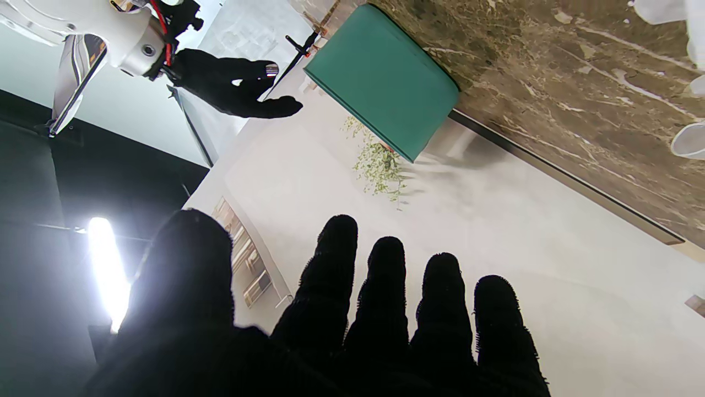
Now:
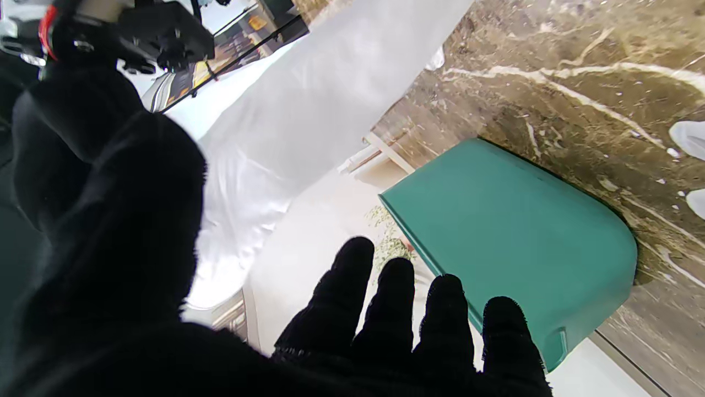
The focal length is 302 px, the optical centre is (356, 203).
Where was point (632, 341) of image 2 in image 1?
[599, 173]
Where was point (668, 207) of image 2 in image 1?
[619, 24]
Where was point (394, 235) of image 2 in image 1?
[373, 140]
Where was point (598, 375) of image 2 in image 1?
[572, 212]
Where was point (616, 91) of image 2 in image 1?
out of view
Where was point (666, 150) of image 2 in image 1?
out of view
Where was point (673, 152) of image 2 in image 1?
out of view
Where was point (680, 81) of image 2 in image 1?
out of view
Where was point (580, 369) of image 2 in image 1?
[557, 211]
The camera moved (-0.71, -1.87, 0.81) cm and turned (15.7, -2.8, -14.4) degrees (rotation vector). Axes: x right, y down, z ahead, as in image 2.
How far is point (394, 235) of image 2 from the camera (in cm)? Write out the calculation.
In image 1: (373, 140)
Lens distortion: small
Without the rotation = (373, 140) rotated by (-15.7, 2.8, 14.4) degrees = (392, 231)
Parallax in y = 231 − 235 = -4 px, too small to triangulate
Depth ≈ 83.9 cm
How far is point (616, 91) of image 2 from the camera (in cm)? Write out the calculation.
In image 1: out of view, so can't triangulate
Depth ≈ 18.2 cm
